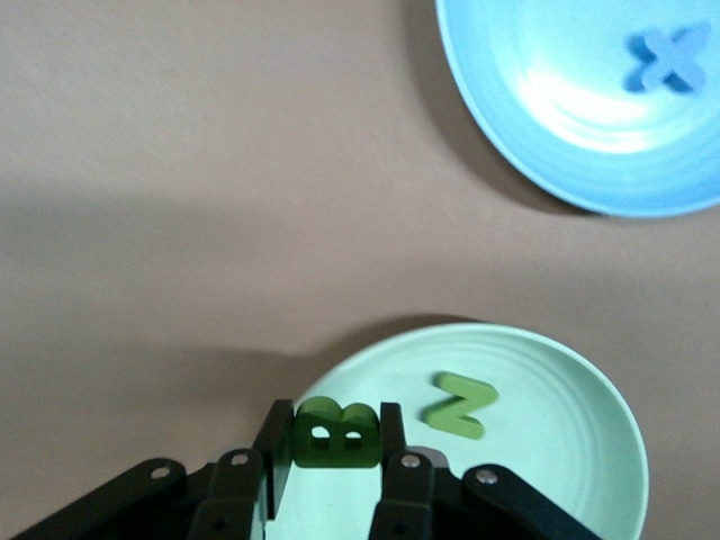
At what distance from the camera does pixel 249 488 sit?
0.102 m

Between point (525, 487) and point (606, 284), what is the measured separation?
15.5 cm

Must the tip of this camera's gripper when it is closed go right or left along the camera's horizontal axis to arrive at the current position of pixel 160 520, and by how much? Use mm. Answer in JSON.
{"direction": "left", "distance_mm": 38}

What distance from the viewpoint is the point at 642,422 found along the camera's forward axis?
9.52 inches

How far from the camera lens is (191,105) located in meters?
0.195

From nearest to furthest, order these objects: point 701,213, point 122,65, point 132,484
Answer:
point 132,484 → point 122,65 → point 701,213

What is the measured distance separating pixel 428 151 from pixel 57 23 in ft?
0.557

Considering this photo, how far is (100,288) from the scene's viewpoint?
0.207m

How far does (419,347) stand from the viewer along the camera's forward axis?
0.685 feet

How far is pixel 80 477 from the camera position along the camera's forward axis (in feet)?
0.735

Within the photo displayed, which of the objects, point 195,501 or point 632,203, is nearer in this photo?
point 195,501

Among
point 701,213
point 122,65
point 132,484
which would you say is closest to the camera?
point 132,484

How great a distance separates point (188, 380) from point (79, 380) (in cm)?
5.3

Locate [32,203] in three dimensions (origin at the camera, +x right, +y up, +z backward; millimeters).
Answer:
(-152, 33, -198)

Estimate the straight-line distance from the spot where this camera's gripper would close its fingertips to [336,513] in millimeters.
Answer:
89

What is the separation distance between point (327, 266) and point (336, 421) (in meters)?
0.086

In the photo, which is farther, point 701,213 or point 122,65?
point 701,213

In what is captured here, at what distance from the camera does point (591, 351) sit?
0.232 metres

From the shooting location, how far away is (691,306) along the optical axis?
0.757 feet

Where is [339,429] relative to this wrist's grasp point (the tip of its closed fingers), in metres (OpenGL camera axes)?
(0.002, 0.011, 0.019)

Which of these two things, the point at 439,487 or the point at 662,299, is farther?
the point at 662,299

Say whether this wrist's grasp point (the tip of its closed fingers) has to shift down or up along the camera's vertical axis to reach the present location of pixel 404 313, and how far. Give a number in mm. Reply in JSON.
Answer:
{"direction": "up", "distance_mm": 43}

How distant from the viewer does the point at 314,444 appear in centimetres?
14.7

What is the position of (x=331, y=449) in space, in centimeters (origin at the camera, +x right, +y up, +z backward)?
(-1.1, -5.8, -14.6)

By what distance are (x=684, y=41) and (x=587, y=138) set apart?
56mm

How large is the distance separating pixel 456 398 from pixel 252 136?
0.527 ft

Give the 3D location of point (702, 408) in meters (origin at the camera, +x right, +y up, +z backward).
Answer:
(0.191, -0.075, -0.243)
